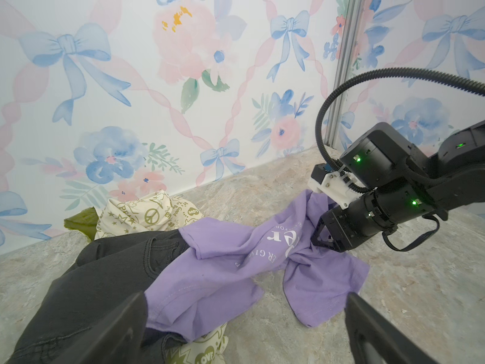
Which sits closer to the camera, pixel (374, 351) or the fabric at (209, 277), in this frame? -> pixel (374, 351)
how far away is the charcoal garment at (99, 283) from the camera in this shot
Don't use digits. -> twenty-nine centimetres
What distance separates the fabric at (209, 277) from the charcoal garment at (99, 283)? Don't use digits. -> seventeen centimetres
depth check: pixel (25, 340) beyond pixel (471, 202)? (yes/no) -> yes
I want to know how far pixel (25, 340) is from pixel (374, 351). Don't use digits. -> thirty-seven centimetres
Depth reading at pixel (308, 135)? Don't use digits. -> eighty-four centimetres
